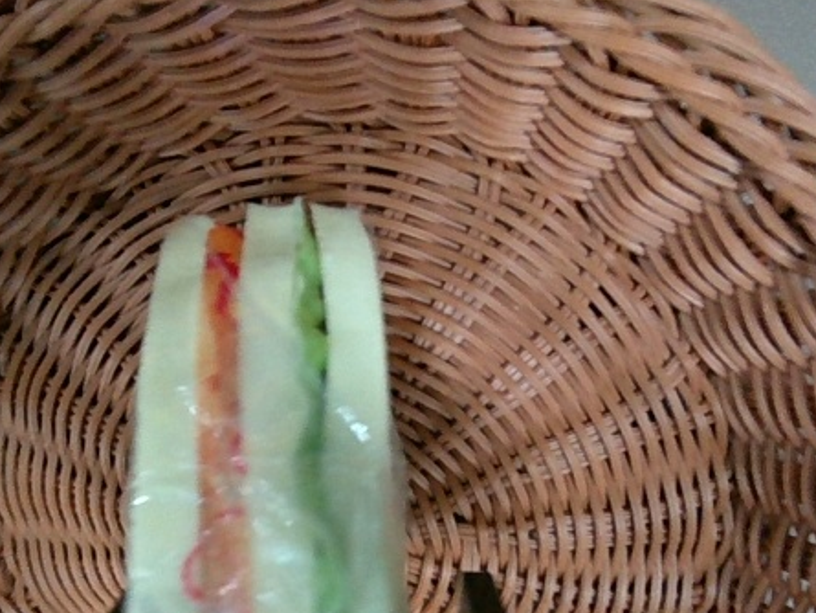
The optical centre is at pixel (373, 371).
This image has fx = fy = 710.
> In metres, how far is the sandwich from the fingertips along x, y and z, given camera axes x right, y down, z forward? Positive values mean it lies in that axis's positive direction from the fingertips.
(-0.008, -0.024, -0.037)
